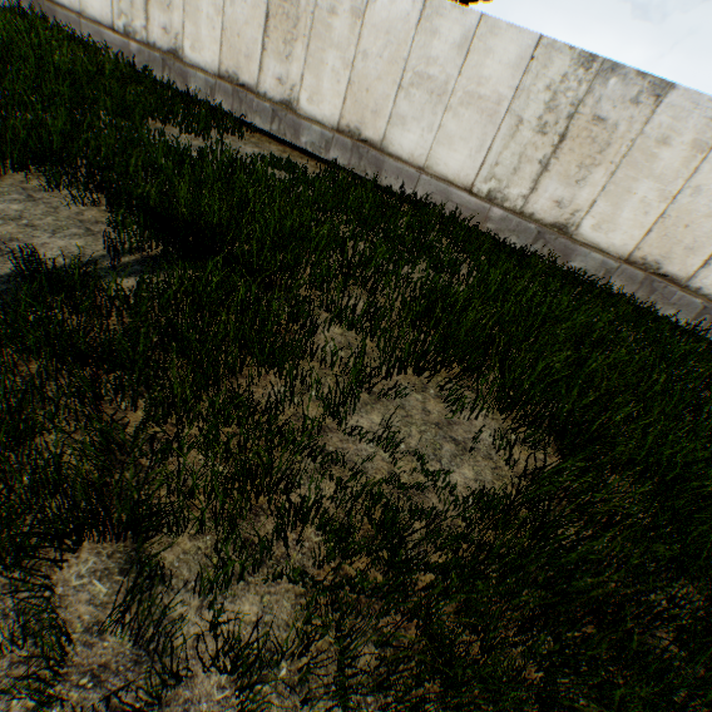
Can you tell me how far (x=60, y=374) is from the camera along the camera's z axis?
10.7ft

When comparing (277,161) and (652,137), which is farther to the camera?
(277,161)

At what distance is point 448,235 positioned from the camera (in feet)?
29.1

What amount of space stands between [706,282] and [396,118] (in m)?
7.48

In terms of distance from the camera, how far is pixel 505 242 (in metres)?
9.20

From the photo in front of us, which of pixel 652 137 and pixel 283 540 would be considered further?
pixel 652 137

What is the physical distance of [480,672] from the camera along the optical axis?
88.1 inches

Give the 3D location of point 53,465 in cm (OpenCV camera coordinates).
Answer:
(-186, 68, 245)

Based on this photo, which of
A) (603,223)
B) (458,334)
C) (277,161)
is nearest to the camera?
(458,334)

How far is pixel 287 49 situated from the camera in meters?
9.68

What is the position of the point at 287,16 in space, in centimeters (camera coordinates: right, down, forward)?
(-157, -779, 936)

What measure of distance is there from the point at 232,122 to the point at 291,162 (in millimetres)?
2289

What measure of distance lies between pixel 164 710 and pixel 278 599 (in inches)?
28.9

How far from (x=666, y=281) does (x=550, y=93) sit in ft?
14.9

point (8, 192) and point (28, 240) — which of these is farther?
point (8, 192)

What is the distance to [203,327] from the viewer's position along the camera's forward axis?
3556 millimetres

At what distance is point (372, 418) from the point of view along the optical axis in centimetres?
394

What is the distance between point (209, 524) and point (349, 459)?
1.23 meters

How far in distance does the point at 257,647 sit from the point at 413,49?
10484 mm

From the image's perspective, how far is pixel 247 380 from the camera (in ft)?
12.5

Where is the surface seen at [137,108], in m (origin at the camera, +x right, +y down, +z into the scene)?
(-4.65, -5.26, 8.63)

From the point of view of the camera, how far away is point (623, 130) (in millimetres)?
7759

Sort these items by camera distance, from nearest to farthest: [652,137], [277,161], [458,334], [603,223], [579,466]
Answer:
[579,466] → [458,334] → [652,137] → [603,223] → [277,161]
